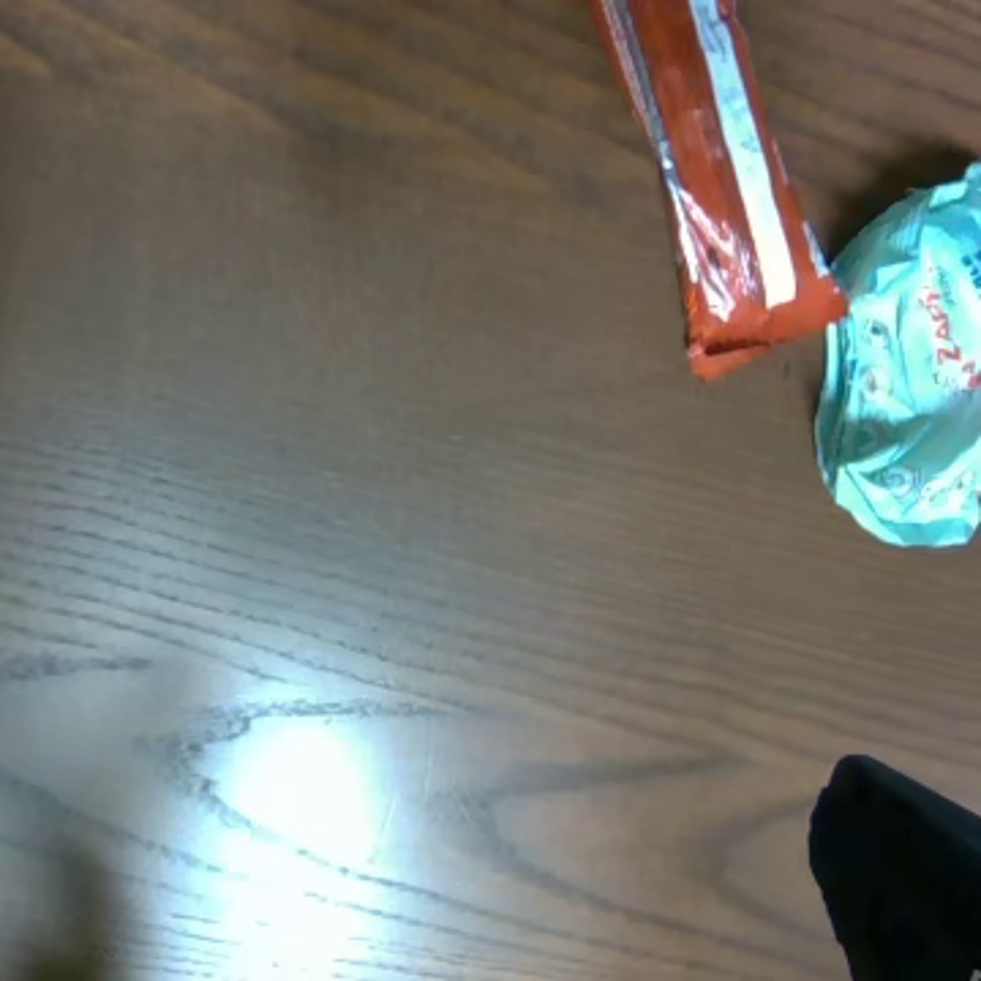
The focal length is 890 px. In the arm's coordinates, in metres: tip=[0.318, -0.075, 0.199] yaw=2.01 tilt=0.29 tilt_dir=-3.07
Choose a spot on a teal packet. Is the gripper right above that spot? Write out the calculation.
Teal packet: at (930, 262)
Spot straight below the gripper: (317, 476)
Offset right in the picture: about 0.183 m
Offset up in the picture: about 0.072 m
Picture right, in the arm's axes = (cos(yaw), sin(yaw)) = (cos(2.01), sin(2.01)) = (-0.425, 0.905)
Picture up, in the arm's axes = (-sin(yaw), cos(yaw)) = (-0.905, -0.425)
Move = offset right * picture right + offset up * picture up = 0.183 * (-0.425, 0.905) + 0.072 * (-0.905, -0.425) = (-0.143, 0.135) m
Target = tip + move = (0.318, -0.075) + (-0.143, 0.135) = (0.175, 0.060) m
Distance to move = sqrt((-0.143)^2 + 0.135^2) = 0.197 m
Lined up (within 0.02 m)? 0.197 >= 0.02, so no
